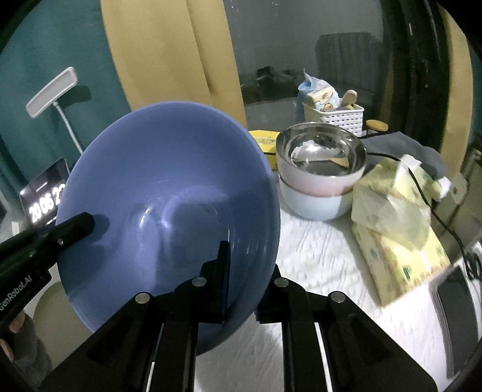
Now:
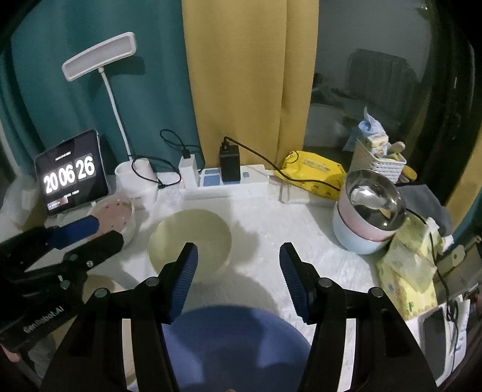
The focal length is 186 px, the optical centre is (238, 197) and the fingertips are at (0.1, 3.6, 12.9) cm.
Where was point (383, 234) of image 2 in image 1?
[338, 184]
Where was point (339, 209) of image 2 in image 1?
[280, 173]
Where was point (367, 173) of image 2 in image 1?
[303, 127]
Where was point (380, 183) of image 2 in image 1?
[323, 132]
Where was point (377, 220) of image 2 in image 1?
[328, 170]
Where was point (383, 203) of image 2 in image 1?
[336, 153]
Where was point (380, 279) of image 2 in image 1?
[359, 246]
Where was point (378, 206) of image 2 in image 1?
[329, 156]
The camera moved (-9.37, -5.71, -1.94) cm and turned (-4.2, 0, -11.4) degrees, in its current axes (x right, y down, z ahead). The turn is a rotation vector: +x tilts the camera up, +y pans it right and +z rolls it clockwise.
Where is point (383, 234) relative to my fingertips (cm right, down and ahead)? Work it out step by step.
In image 1: (338, 184)
Lens distortion: too large to triangulate
Depth ≈ 19.1 cm
Right of the camera ≈ 19.6 cm
Down from the camera ≈ 5.1 cm
From the fingertips = (right, down, depth) - fingertips = (19.6, 5.1, 19.1) - (0.1, 3.6, 12.9) = (19.5, 1.5, 6.2) cm
Between the fingers? no
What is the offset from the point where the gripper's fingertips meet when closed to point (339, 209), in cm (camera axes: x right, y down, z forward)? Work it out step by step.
In image 1: (280, 173)
Lens distortion: too large to triangulate
Depth ≈ 25.4 cm
Right of the camera ≈ 15.4 cm
Down from the camera ≈ 1.9 cm
From the fingertips = (right, down, depth) - fingertips = (15.4, 1.9, 25.4) - (0.1, 3.6, 12.9) = (15.3, -1.7, 12.5) cm
Between the fingers? no
